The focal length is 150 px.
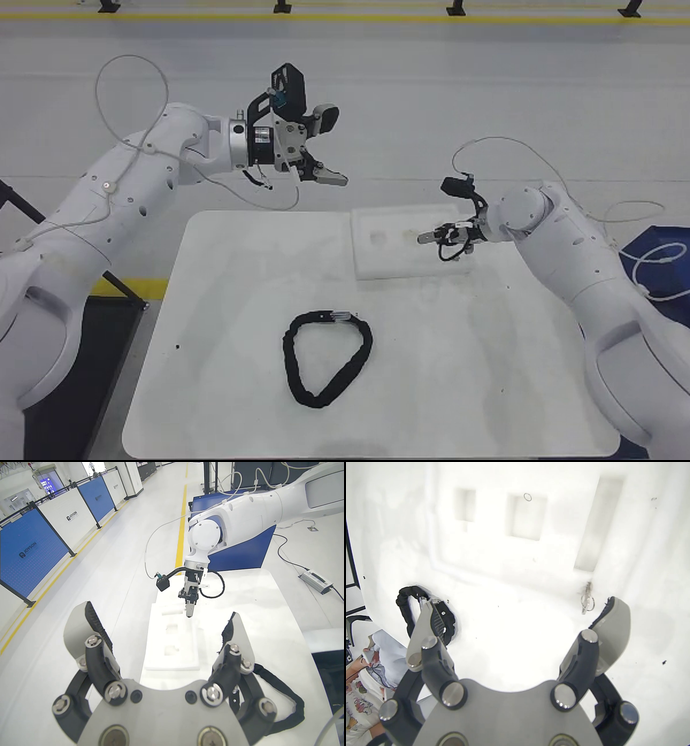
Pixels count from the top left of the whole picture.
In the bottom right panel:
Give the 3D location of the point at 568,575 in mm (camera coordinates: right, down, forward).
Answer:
(60, -35, 177)

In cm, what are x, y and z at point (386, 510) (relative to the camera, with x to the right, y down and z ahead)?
(-31.1, -21.7, 30.7)

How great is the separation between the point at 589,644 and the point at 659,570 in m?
0.164

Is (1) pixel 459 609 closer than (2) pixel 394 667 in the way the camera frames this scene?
Yes

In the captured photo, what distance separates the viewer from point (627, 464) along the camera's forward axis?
0.112 m

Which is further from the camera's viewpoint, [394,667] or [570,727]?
[394,667]

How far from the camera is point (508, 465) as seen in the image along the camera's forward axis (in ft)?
0.498

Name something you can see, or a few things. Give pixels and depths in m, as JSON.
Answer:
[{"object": "key", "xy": [587, 598], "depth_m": 0.177}, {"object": "white foam tray", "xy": [562, 471], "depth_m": 0.136}]

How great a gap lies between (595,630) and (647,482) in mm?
142

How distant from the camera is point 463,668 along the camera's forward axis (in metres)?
0.416

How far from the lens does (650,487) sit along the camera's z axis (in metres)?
0.113

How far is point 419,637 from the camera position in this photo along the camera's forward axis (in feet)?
0.310

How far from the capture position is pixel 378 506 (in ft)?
1.026

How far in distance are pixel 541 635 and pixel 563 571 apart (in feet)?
0.433

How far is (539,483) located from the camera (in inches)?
5.86

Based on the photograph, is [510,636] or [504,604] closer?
[504,604]

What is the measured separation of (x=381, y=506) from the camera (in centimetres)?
30.9

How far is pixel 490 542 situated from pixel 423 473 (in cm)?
20.5
